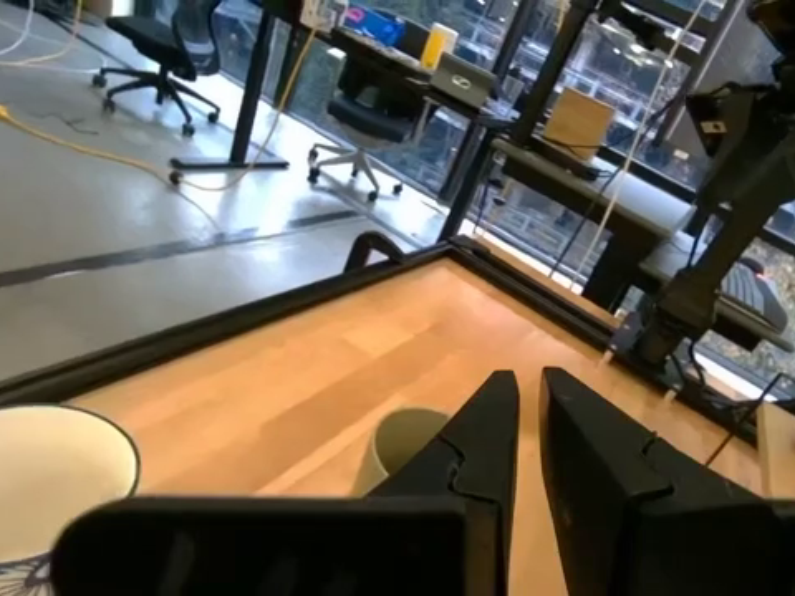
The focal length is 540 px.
Would the flower-patterned white mug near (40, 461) have to move leftward in the picture to reach its centre? Answer: no
If I slice the image with a vertical cut through the gripper, which piece, left or right, would not contain the flower-patterned white mug? Answer: right
